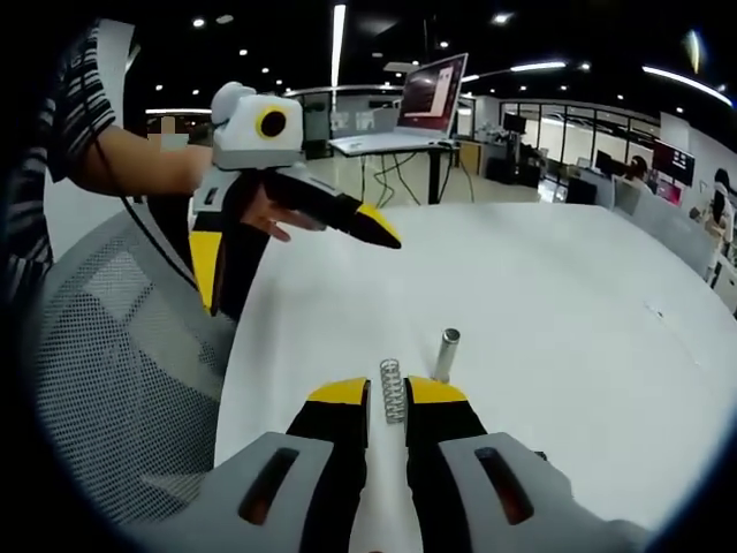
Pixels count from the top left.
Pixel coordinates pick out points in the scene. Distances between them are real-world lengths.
- distance between point [388, 426] and point [446, 307]: 14.7 centimetres
- deeper of point [364, 143] and point [446, 307]: Point [364, 143]
- closer: point [388, 426] or point [397, 136]: Point [388, 426]
